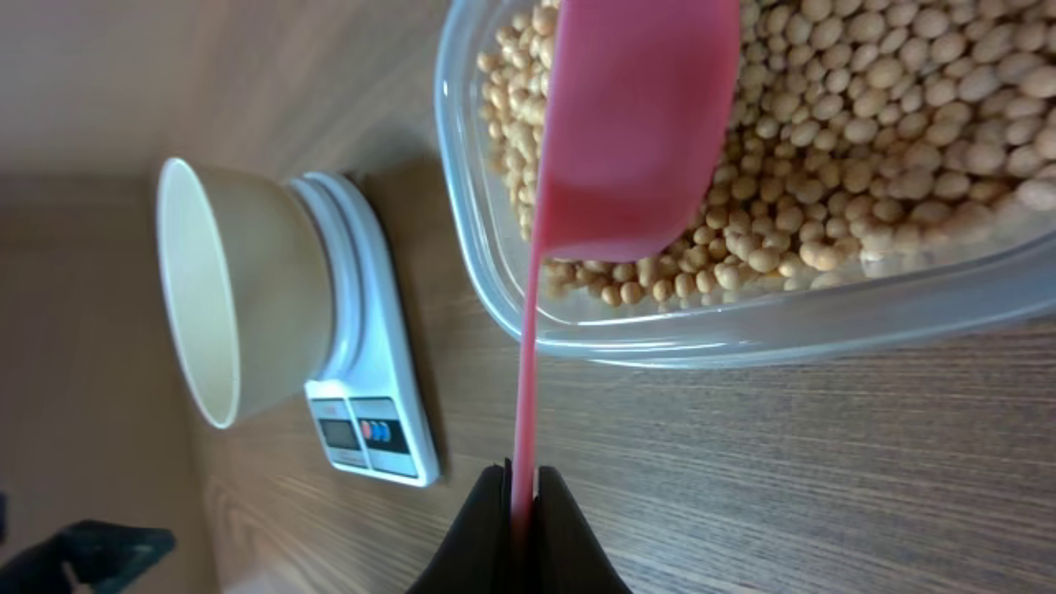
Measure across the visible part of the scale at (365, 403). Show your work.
Actual size ≈ 21.2 cm
Edges: (312, 174), (383, 479)
Size in pixels = √((383 - 312)² + (479 - 174)²) = 313 px
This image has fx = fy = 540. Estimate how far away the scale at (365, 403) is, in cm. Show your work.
Distance from the camera = focal length × actual size / size in pixels = 540 × 21.2 / 313 = 36.6 cm
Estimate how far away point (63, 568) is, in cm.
40.8
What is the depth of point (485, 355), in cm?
29.1
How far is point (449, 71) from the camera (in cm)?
16.6
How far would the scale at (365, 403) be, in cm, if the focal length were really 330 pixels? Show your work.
Distance from the camera = focal length × actual size / size in pixels = 330 × 21.2 / 313 = 22.4 cm
